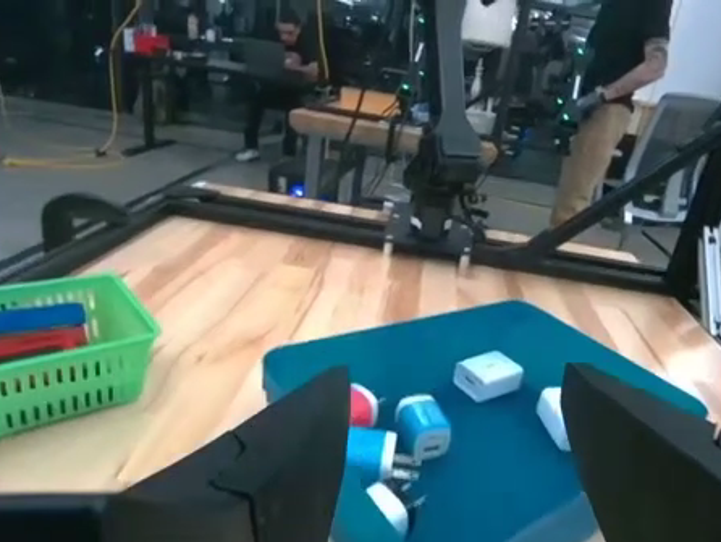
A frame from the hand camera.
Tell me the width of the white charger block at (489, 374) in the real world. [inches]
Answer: 1.5 in.
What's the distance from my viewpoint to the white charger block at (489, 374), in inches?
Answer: 17.2 in.
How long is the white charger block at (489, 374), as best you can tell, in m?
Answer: 0.056 m.
